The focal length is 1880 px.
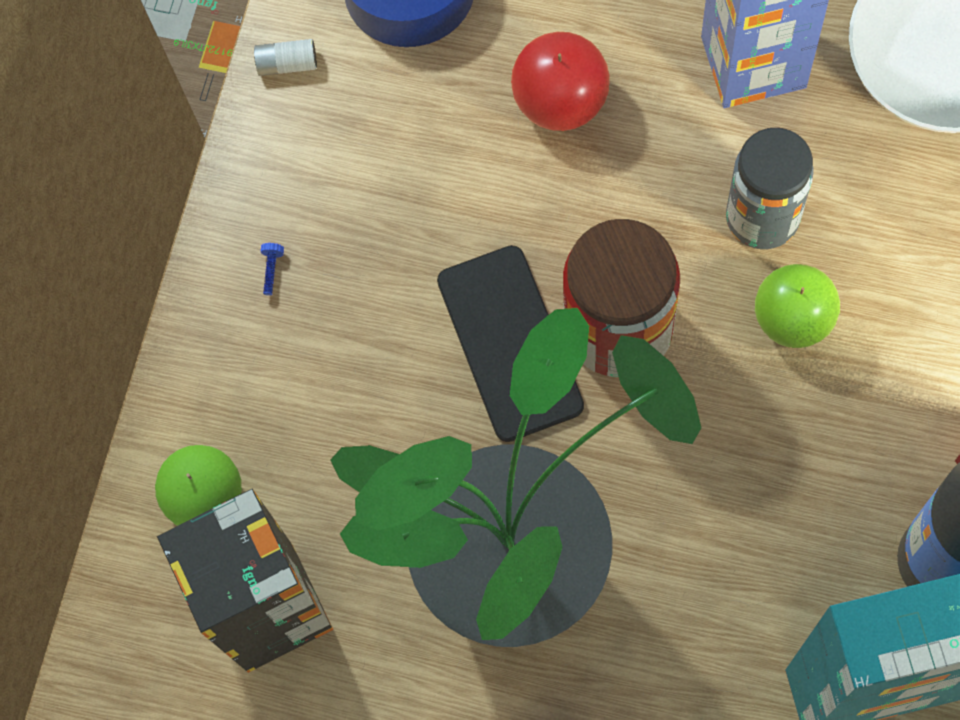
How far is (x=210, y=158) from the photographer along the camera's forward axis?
159.2cm

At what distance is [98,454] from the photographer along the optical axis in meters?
2.235

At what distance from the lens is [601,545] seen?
1339mm

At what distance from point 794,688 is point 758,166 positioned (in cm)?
39.5

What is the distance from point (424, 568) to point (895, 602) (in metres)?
0.343

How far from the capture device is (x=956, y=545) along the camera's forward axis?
1279 mm

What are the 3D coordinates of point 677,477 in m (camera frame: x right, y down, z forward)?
(0.156, 0.093, 1.487)

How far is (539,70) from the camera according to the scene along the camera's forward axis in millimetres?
1521

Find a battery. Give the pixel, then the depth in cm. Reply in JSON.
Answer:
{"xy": [285, 57], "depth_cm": 159.0}

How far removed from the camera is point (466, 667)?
1.451 m

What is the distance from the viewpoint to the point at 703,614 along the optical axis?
1453mm

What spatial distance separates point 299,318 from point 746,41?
1.386 feet

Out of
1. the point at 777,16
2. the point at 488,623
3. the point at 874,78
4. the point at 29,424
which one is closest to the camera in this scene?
the point at 488,623

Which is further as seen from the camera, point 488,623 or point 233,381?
point 233,381

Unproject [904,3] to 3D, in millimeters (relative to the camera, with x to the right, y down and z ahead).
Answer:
(358, -301, 1588)

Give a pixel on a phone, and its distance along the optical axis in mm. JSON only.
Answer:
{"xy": [496, 332], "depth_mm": 1523}

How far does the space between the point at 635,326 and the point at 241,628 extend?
36.3 cm

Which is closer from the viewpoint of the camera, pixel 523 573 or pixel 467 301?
pixel 523 573

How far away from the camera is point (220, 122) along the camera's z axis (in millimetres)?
1602
